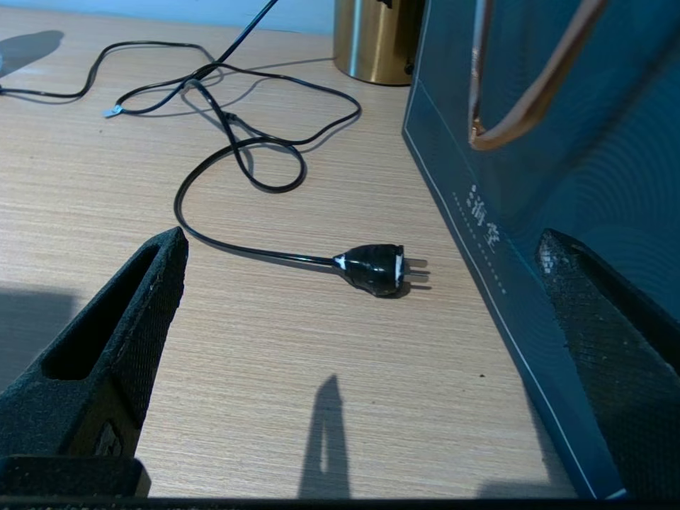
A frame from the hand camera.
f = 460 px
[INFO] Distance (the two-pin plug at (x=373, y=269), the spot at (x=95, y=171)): 24.3 cm.
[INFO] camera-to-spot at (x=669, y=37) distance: 15.4 cm.
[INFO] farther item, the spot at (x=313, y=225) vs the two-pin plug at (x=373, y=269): The spot at (x=313, y=225).
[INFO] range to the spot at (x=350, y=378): 25.6 cm.
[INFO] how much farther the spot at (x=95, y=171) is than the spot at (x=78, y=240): 5.3 cm.
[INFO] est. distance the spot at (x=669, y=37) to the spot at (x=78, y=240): 33.6 cm.
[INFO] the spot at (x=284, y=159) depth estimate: 39.5 cm.
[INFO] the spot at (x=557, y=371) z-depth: 23.3 cm.
